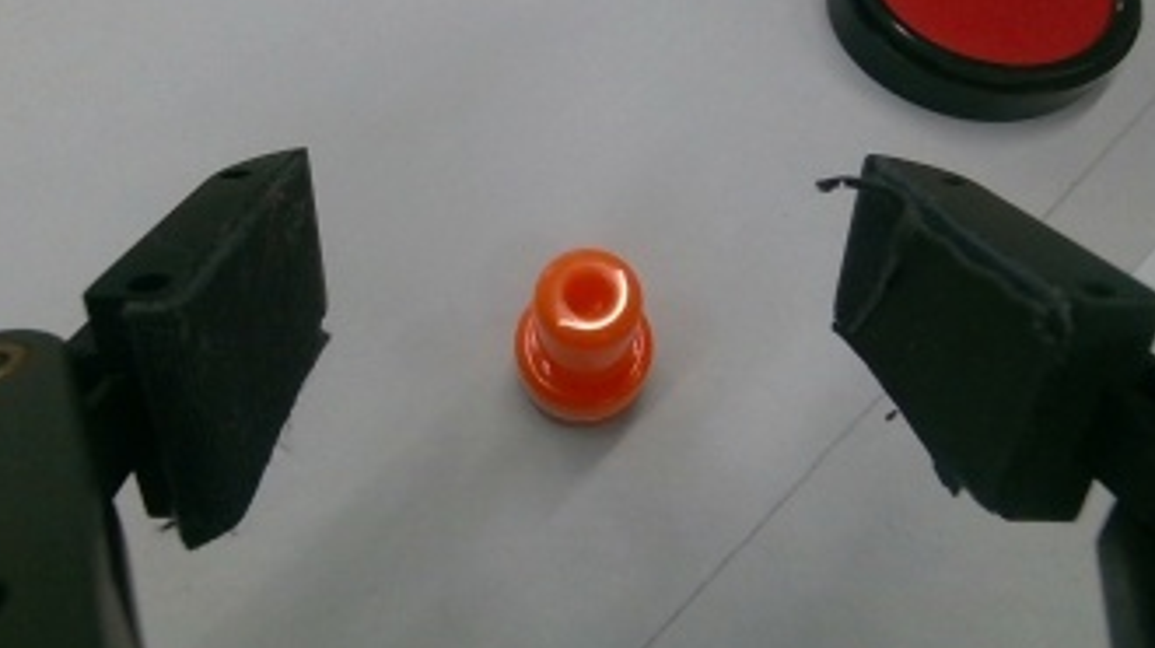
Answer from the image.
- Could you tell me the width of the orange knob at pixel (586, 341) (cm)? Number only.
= 2.5
